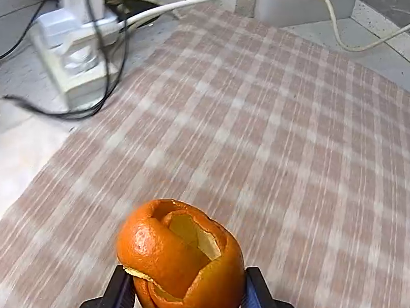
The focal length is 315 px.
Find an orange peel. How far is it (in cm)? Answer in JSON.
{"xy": [181, 268], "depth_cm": 9.9}
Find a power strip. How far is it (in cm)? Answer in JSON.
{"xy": [77, 57], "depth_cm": 24.9}
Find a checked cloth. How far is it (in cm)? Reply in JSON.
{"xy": [311, 159], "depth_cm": 25.6}
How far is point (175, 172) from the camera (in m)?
0.23
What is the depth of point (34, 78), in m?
0.29
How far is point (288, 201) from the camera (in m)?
0.23
